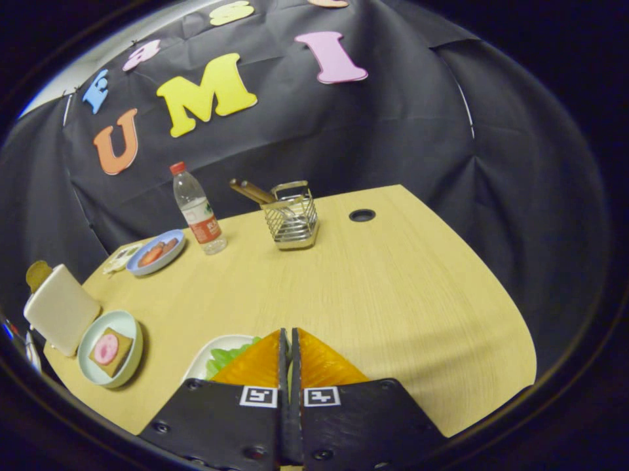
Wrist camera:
1. Find a wooden table and give the pixel.
[392, 301]
2. I'd like the distance from the camera to the surface at [166, 305]. Use cm. Answer in a sentence.
The camera's distance to the surface at [166, 305] comes out to 29.1 cm.
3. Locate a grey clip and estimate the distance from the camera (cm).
I don't see a grey clip.
4. Checking: how far is the pale plate at [125, 322] from my camera right now in cm? Answer in a sentence.
Relative to the camera, the pale plate at [125, 322] sits at a depth of 23.3 cm.
